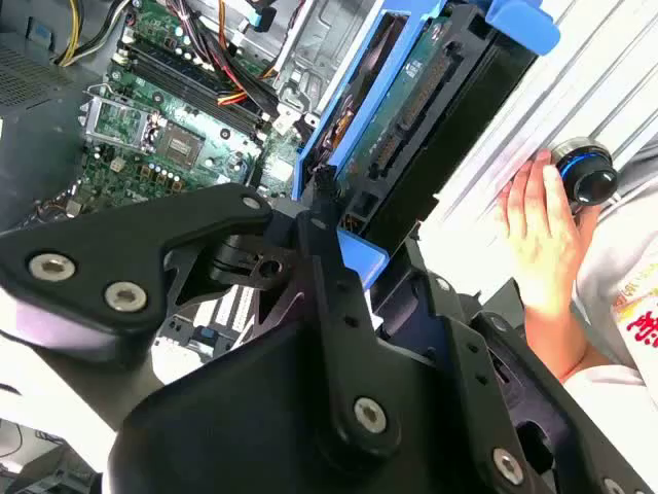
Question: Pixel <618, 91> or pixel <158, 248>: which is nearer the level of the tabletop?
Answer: pixel <618, 91>

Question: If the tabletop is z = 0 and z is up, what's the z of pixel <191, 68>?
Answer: ~0.023 metres

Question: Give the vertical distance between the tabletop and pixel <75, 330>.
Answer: ~0.399 metres

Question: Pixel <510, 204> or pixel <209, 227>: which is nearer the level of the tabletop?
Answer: pixel <510, 204>

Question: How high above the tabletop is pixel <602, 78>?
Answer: ~0.000 metres

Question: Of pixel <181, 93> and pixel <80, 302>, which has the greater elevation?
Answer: pixel <80, 302>

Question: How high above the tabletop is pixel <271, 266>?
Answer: ~0.351 metres

